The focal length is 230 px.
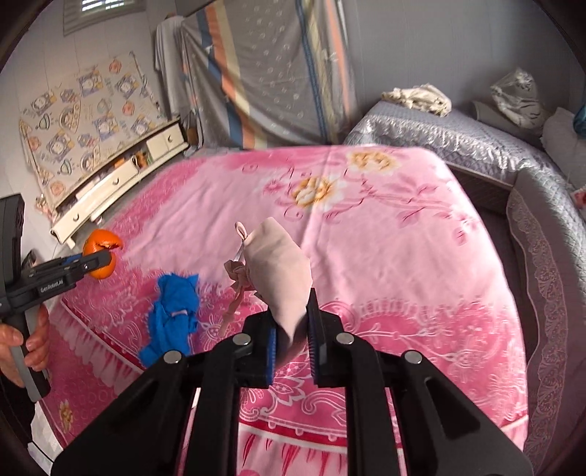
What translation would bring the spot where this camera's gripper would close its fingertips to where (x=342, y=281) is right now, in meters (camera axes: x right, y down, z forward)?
(0.048, 0.007, 0.088)

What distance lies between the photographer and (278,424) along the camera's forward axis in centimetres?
12.7

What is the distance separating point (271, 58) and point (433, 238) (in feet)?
6.044

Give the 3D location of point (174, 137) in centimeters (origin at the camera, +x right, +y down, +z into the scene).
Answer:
(-141.9, -120.2, 221.8)

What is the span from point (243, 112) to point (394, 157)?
1.844 metres

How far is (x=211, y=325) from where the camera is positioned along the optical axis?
203mm

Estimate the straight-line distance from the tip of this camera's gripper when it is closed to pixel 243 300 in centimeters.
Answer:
10.8

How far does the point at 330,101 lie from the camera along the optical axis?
4.723ft

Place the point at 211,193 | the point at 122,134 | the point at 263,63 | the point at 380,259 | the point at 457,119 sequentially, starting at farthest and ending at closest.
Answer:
the point at 122,134 > the point at 263,63 > the point at 457,119 > the point at 211,193 > the point at 380,259

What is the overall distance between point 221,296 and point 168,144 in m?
2.663

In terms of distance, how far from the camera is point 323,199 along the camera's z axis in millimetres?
319

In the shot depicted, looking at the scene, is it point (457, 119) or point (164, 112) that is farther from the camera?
point (164, 112)

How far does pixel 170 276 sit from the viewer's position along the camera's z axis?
216 mm

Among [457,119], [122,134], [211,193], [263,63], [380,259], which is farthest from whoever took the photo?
[122,134]

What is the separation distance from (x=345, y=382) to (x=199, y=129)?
2678mm

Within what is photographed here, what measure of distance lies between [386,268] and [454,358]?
0.117 meters

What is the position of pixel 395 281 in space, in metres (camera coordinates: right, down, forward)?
(0.101, 0.043, 0.204)

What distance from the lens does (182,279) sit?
0.725ft

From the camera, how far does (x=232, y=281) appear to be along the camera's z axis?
238 millimetres

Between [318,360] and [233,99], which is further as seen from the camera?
[233,99]

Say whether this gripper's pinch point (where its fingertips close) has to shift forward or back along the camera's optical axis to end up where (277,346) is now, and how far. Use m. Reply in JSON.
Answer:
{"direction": "back", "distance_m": 0.037}

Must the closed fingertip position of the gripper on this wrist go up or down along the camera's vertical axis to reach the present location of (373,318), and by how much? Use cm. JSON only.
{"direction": "down", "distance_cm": 3.6}

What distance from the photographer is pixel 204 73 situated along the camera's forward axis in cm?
163.7

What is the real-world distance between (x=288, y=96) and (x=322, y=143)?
1.595 feet

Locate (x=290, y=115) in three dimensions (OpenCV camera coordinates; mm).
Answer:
(-19, -1005, 1657)

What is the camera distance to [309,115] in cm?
159.3

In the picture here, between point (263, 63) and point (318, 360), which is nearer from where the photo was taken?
point (318, 360)
